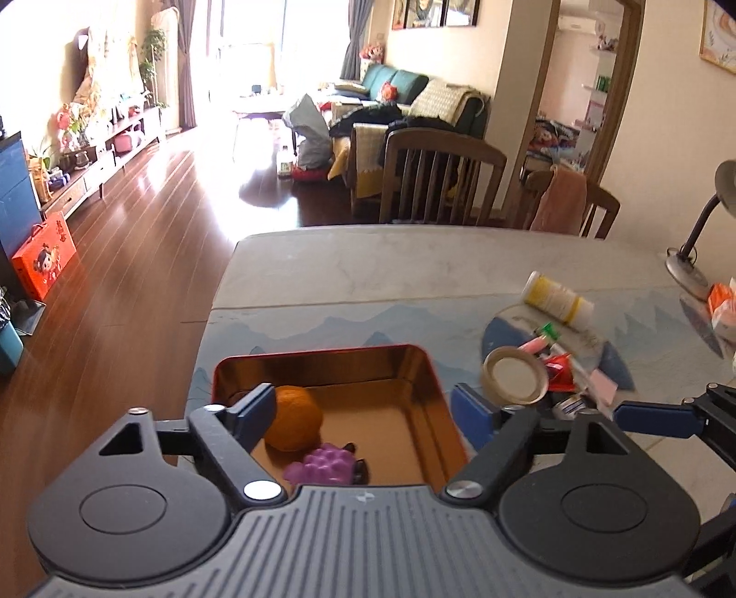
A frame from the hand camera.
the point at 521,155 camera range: 2.02 m
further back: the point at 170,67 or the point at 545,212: the point at 170,67
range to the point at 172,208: 2.07 m
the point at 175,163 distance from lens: 2.73 m
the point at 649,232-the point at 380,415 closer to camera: the point at 380,415
